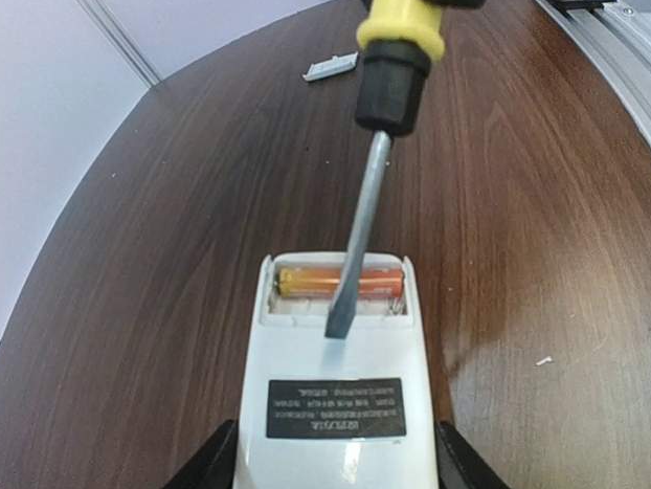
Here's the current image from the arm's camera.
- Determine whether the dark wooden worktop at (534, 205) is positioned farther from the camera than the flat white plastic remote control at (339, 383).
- Yes
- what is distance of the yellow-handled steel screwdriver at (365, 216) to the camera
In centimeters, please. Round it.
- Roughly 8 centimeters
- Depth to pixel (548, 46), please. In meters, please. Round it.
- Roughly 0.21 meters
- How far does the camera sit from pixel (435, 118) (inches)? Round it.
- Roughly 8 inches
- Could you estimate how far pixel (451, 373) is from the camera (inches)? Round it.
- Roughly 5 inches
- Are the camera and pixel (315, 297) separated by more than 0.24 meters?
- No
